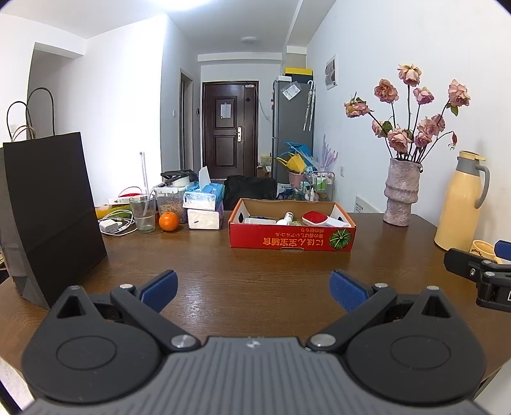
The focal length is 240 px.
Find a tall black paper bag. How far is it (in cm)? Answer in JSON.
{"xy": [51, 211], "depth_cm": 35.0}
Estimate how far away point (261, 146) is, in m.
4.852
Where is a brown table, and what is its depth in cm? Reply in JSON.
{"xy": [255, 265], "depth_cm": 53.8}
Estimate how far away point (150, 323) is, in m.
0.065
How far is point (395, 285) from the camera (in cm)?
44.0
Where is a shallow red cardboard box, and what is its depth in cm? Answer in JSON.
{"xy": [293, 238], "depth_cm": 59.5}
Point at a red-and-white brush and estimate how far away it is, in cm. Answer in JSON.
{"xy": [317, 218], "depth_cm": 74.1}
